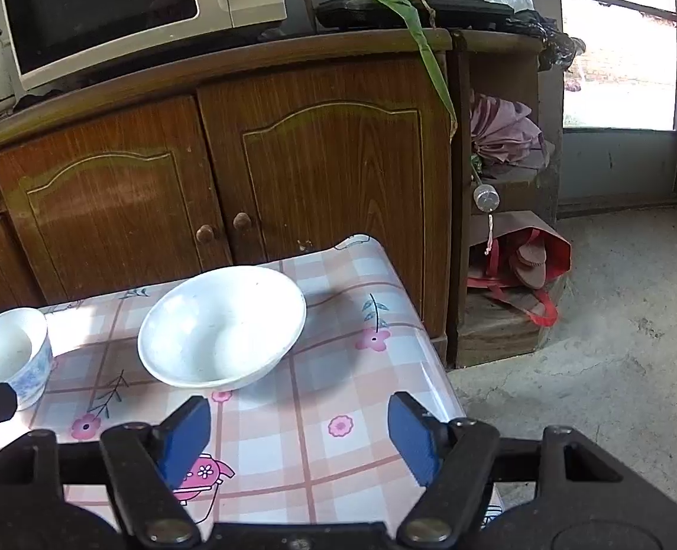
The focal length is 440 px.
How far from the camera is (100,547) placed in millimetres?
43

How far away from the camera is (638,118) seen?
1.454 m

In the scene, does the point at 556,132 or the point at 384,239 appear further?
the point at 556,132

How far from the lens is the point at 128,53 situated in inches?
22.56

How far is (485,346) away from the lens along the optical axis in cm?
92.9

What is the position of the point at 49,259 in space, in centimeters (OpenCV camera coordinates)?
(-49.5, -3.3, 64.5)

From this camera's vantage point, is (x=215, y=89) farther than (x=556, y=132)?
No

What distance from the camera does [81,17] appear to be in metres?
0.523

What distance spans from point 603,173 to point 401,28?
1.330 metres

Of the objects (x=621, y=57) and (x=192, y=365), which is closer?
(x=192, y=365)

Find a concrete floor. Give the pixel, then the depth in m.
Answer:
(640,355), 0.902 m

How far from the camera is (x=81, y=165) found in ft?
1.904

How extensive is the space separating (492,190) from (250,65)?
410 mm

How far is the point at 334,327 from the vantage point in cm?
40.8

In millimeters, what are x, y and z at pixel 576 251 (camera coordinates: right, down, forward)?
(790, -87, 1311)

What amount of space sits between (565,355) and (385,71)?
75.6cm

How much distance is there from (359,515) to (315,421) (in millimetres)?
90

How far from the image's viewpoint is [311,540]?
0.052 meters
